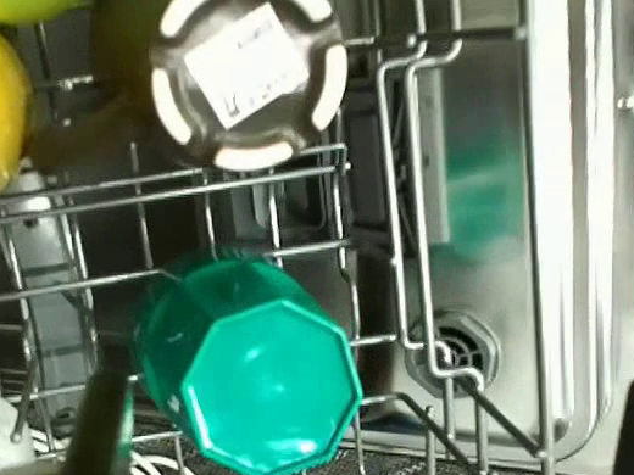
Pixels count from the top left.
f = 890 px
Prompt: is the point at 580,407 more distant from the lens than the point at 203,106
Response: yep

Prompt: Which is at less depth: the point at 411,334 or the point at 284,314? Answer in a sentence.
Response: It looks like the point at 284,314 is nearer.

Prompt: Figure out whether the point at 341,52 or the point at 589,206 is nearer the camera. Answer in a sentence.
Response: The point at 341,52 is nearer the lens.

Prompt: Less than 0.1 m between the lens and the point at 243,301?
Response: nope

